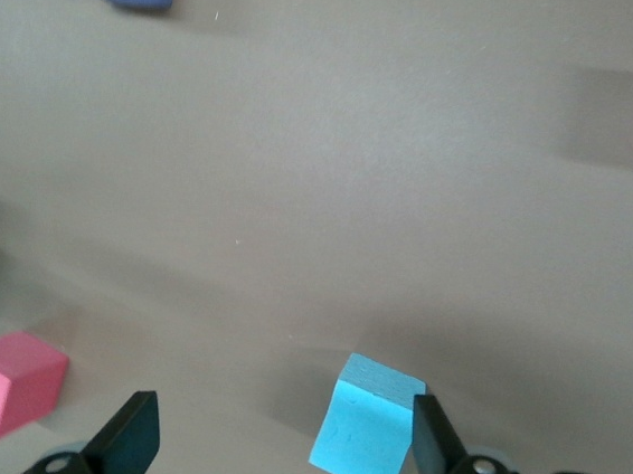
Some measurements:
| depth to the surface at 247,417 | 35.7 cm |
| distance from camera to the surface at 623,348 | 28.6 cm |
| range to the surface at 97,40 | 38.2 cm |
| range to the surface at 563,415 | 29.7 cm |
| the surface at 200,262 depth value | 36.3 cm |
